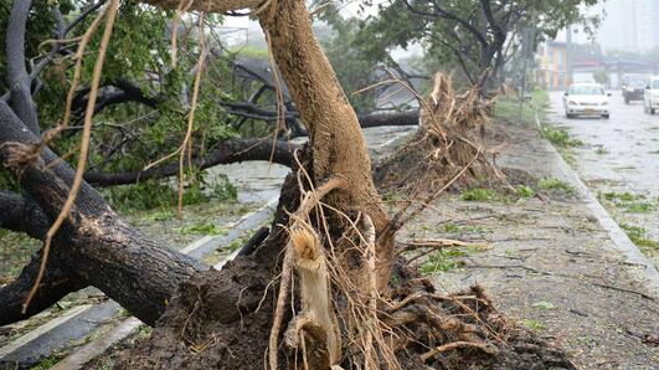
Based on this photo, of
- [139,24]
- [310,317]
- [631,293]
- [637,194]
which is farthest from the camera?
[637,194]

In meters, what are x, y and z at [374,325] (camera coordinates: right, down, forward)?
(0.21, 0.66, 4.00)

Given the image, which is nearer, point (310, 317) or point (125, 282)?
point (310, 317)

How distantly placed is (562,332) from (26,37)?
754 centimetres

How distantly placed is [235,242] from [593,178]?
7734 mm

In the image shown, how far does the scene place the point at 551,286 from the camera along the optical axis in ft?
22.1

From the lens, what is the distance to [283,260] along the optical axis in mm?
4355

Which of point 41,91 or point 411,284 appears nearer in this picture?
point 411,284

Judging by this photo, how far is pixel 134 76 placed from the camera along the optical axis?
939 cm

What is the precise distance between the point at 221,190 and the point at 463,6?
1865 centimetres

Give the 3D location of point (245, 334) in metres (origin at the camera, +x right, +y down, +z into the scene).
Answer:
(-0.43, 0.76, 4.33)

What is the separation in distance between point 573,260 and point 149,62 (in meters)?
4.87

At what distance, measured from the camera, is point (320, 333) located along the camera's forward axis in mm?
3959

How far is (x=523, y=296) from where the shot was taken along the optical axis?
6457mm

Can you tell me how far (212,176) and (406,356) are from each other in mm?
12228

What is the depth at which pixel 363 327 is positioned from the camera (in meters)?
4.06

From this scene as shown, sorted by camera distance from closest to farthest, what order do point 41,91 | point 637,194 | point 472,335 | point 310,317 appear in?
point 310,317
point 472,335
point 41,91
point 637,194

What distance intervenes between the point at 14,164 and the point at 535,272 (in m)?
5.39

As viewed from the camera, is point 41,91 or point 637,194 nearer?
point 41,91

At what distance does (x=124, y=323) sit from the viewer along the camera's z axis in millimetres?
6643

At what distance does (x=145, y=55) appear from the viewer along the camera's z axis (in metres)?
8.84

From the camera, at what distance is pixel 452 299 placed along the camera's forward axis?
4.80m

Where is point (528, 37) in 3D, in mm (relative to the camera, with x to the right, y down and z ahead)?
(8484, -6282, 35689)
